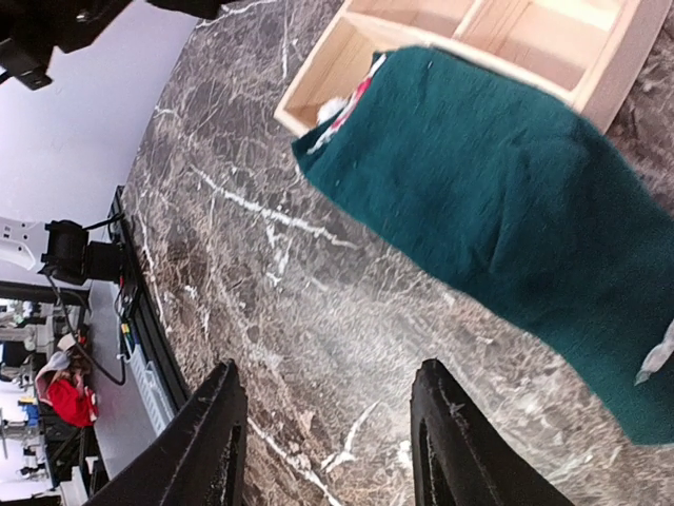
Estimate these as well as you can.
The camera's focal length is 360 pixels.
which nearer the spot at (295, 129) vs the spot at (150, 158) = spot at (295, 129)
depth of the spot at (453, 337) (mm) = 178
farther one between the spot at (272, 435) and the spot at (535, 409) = spot at (272, 435)
